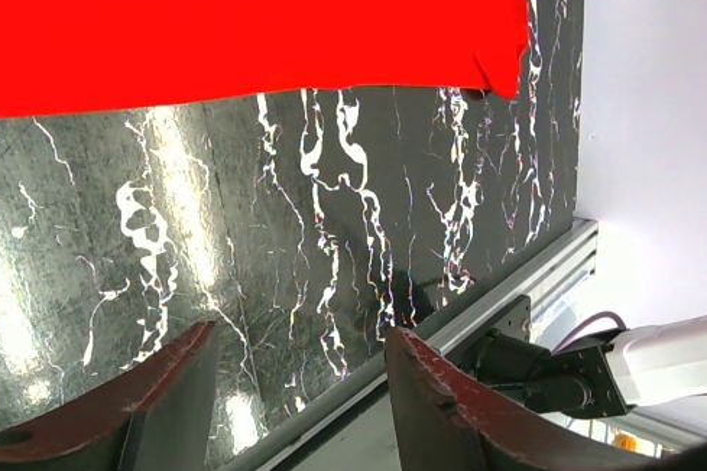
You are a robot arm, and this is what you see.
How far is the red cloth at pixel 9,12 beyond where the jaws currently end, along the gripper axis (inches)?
5.9 inches
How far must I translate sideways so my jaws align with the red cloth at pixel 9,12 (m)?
left: 0.126 metres
